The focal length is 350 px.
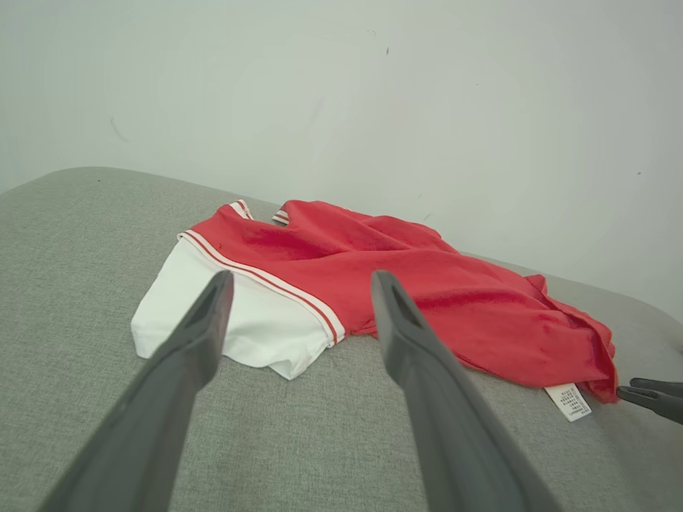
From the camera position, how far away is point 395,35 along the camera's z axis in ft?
1.710

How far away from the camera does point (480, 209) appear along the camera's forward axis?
69.6cm

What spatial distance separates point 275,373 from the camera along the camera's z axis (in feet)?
0.748

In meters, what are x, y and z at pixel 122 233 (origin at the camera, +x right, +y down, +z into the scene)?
(-0.201, -0.020, 0.299)

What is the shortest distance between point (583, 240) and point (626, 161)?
16.8 cm

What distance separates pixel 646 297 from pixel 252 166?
37.25 inches

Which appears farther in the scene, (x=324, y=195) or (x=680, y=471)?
(x=324, y=195)

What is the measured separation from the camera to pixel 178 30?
0.467 metres

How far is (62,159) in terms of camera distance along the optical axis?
0.523 metres

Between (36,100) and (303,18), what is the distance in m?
0.432

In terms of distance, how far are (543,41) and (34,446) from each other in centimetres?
75.3

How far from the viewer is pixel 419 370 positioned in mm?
74

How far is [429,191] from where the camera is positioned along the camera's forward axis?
66.0 cm

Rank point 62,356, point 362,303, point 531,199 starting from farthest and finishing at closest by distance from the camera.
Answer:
point 531,199
point 362,303
point 62,356

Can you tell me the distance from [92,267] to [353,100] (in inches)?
17.80

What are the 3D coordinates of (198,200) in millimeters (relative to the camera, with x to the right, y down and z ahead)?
(-173, -68, 405)

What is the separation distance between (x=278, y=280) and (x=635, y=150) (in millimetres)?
747

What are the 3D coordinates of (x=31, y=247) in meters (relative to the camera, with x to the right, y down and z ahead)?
(-0.252, -0.006, 0.252)

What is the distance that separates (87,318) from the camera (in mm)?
213

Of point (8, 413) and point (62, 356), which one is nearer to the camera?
point (8, 413)

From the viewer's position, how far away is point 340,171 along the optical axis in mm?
610

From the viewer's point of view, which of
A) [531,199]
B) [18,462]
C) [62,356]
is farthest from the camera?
[531,199]

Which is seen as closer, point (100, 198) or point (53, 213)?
point (53, 213)
